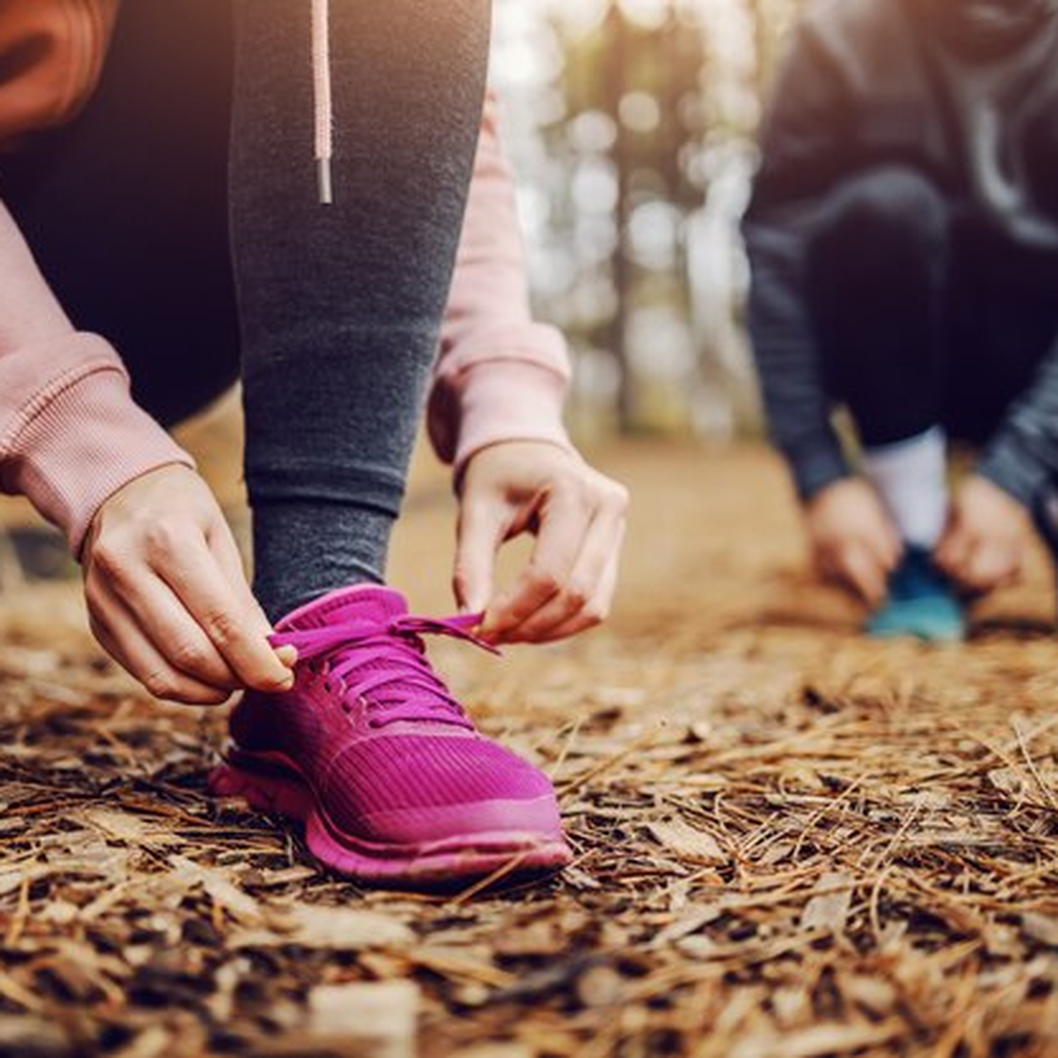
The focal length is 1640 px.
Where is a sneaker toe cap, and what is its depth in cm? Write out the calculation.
Position in the image: (440, 792)
Edge pixels: (326, 785), (556, 803)
Size in pixels = sqrt((556 - 326)**2 + (803 - 785)**2) = 231 px
Physical size ~ 10.3 cm
Distance from the camera = focal length * physical size / size in pixels = 1640 * 10.3 / 231 = 73.1 cm
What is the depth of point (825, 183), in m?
1.616
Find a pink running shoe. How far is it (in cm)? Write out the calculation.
Position in the image: (386, 754)
Edge pixels: (272, 640), (546, 868)
Size in pixels = sqrt((546 - 272)**2 + (868 - 640)**2) = 356 px
Physical size ~ 16.5 cm
Distance from the camera = focal length * physical size / size in pixels = 1640 * 16.5 / 356 = 76.0 cm
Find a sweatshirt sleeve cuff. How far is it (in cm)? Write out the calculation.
Position in the image: (82, 447)
Edge pixels: (8, 490), (140, 409)
Size in pixels = sqrt((140 - 8)**2 + (490 - 409)**2) = 155 px
Physical size ~ 7.0 cm
Distance from the camera = focal length * physical size / size in pixels = 1640 * 7.0 / 155 = 74.1 cm
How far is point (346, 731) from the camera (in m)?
0.764
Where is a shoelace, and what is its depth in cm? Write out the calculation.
Position in the image: (389, 666)
Edge pixels: (272, 638), (498, 653)
Size in pixels = sqrt((498 - 272)**2 + (653 - 638)**2) = 226 px
Physical size ~ 10.9 cm
Distance from the camera = focal length * physical size / size in pixels = 1640 * 10.9 / 226 = 79.1 cm
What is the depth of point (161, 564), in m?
0.713
